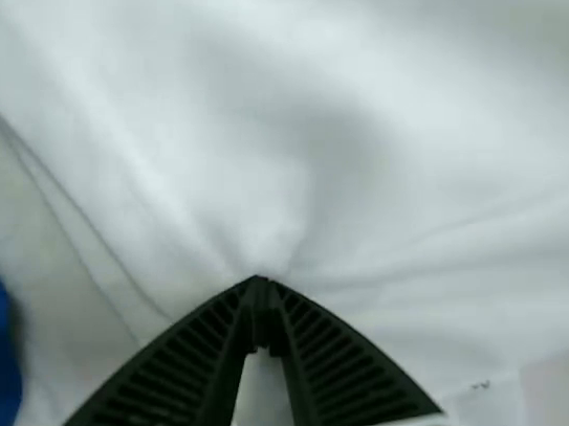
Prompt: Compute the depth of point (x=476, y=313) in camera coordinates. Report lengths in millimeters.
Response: About 135 mm.

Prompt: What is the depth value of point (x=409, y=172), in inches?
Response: About 5.0 in.

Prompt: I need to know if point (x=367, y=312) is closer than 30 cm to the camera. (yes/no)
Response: Yes.

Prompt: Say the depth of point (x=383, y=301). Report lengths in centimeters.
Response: About 13.6 cm.

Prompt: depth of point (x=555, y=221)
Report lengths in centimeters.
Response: About 12.6 cm.

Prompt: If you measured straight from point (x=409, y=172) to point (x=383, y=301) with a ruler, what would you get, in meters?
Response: About 0.038 m.

